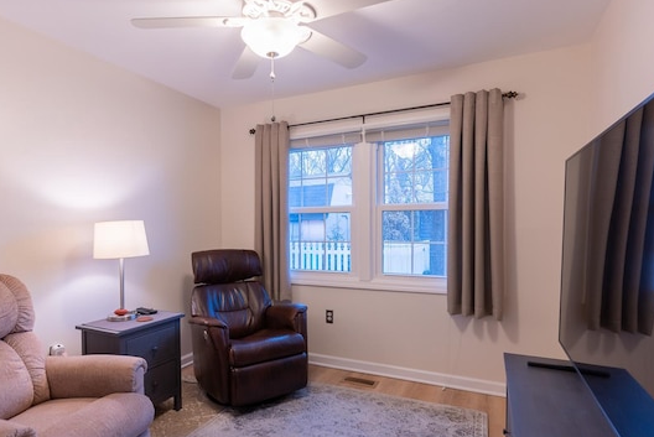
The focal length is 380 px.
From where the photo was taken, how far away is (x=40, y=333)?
7.45 ft

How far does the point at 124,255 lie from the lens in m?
2.40

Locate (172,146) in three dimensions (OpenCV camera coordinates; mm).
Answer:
(-1380, -637, 3367)

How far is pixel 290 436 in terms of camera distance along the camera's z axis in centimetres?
223

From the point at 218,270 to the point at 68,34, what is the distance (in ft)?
6.25

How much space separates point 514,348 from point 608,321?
188 cm

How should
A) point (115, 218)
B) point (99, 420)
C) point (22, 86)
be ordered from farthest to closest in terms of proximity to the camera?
point (115, 218), point (22, 86), point (99, 420)

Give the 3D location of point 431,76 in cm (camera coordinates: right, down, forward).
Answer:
(82, -112, 316)

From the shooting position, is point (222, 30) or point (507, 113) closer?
point (222, 30)

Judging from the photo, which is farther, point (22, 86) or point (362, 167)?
point (362, 167)

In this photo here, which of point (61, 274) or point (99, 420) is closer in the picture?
point (99, 420)

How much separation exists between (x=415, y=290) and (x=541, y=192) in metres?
1.16

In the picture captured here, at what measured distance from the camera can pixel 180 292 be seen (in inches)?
135

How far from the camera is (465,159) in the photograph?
2.90 m

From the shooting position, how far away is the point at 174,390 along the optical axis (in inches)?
99.5

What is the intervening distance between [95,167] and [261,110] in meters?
1.65

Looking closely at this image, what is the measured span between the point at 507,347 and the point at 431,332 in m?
0.54

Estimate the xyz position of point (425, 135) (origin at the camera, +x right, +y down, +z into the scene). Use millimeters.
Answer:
(784, -663, 3181)

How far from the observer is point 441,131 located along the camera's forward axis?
312cm

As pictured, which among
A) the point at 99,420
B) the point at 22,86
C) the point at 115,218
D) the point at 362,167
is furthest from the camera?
the point at 362,167

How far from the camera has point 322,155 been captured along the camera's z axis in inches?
143

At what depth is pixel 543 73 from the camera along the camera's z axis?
2.86 meters

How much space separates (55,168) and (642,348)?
9.82 feet
